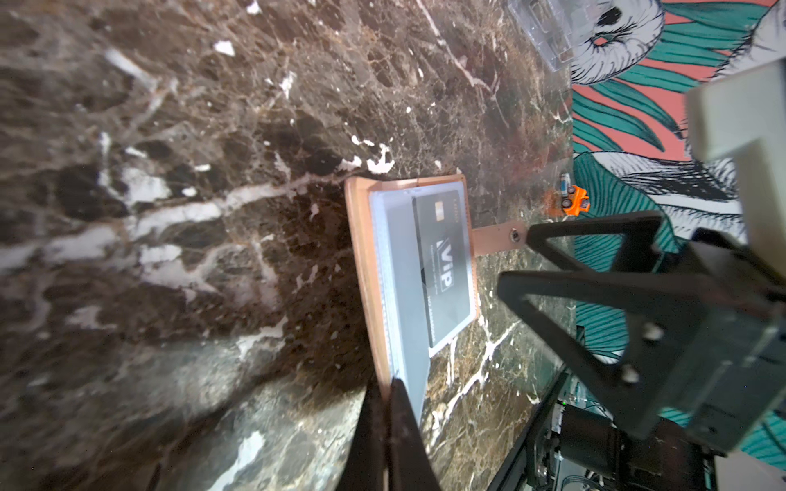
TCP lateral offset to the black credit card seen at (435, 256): 3 centimetres to the right
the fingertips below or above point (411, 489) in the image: above
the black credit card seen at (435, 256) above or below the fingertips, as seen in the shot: above
